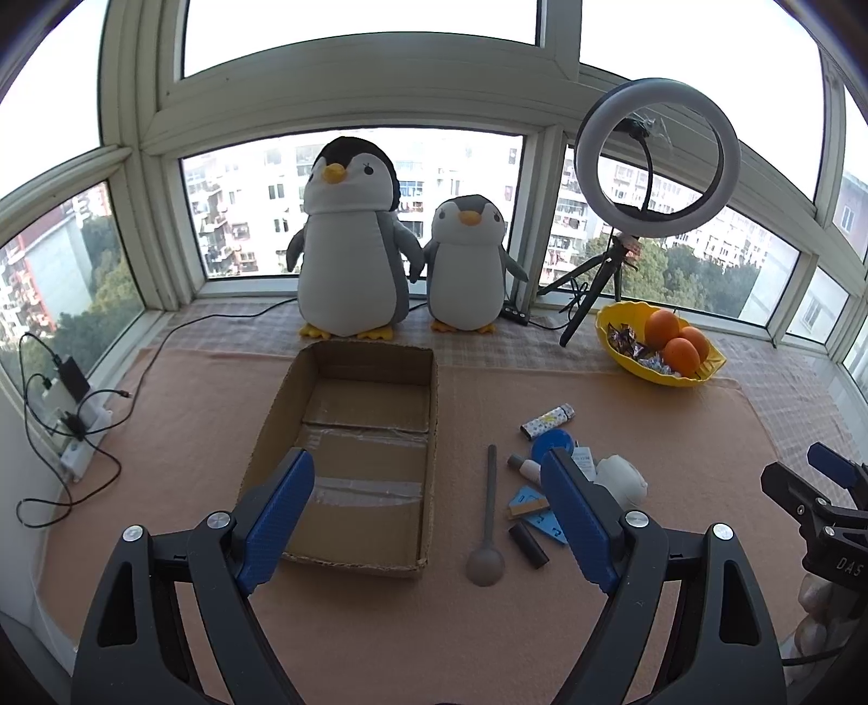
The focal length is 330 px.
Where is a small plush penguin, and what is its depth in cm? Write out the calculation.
Pixel: (470, 266)
Endpoints: (427, 266), (513, 260)
Span in the image = √((513 − 427)² + (266 − 260)²) = 86 px
Real span ≈ 13.1 cm
Distance from the camera = focal length × real span ÷ span in the image = 330 × 13.1 ÷ 86 = 50.3 cm
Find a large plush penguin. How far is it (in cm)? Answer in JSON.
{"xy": [350, 244], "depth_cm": 42.9}
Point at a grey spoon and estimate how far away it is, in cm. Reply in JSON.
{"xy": [489, 521], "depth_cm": 30.3}
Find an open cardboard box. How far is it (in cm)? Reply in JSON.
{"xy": [348, 450], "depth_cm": 35.7}
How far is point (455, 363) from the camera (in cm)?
48.2
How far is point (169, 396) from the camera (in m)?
0.394
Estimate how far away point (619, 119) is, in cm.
25.2
